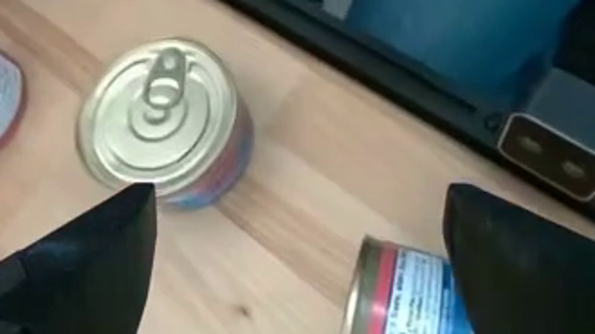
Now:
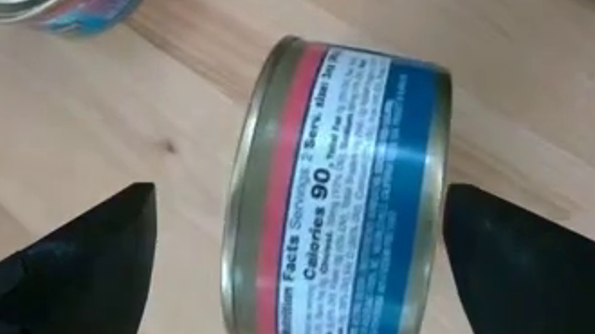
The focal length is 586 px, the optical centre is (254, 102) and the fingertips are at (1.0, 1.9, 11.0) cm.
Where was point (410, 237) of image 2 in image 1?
out of view
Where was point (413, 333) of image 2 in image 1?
out of view
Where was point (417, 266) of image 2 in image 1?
out of view
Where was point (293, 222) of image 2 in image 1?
out of view
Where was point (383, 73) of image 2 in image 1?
[438, 269]
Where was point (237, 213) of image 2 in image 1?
out of view
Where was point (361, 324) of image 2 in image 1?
out of view
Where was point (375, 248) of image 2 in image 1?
out of view
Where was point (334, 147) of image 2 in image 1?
[411, 318]
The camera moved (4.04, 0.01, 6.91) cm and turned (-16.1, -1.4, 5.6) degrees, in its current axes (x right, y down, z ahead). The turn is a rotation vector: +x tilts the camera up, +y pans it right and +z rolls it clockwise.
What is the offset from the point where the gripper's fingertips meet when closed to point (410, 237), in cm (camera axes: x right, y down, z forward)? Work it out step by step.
Match in image 1: out of view, so can't triangulate
Estimated depth ≈ 11.8 cm
Right of the camera = (x − centre x) × depth ÷ focal length = (410 − 254) × 11.8 ÷ 586 = 3.1 cm
Down from the camera = (y − centre y) × depth ÷ focal length = (237 − 102) × 11.8 ÷ 586 = 2.7 cm
From the fingertips = (right, down, depth) − fingertips = (3.1, 2.7, 11.8) − (1.0, 1.9, 11.0) = (2.1, 0.8, 0.8) cm
Between the fingers? maybe
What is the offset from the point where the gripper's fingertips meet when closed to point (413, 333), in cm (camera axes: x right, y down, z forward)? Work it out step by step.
Match in image 1: out of view, so can't triangulate
Estimated depth ≈ 12.5 cm
Right of the camera = (x − centre x) × depth ÷ focal length = (413 − 254) × 12.5 ÷ 586 = 3.4 cm
Down from the camera = (y − centre y) × depth ÷ focal length = (333 − 102) × 12.5 ÷ 586 = 4.9 cm
From the fingertips = (right, down, depth) − fingertips = (3.4, 4.9, 12.5) − (1.0, 1.9, 11.0) = (2.4, 3.0, 1.5) cm
Between the fingers? no
